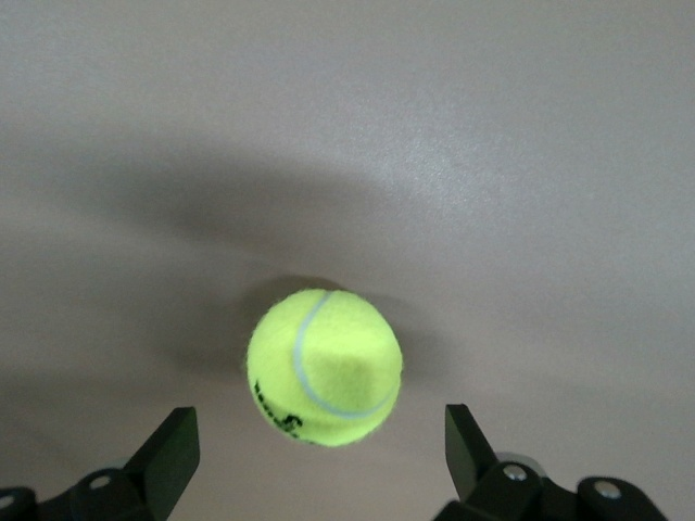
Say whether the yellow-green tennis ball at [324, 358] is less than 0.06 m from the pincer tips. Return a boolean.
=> true
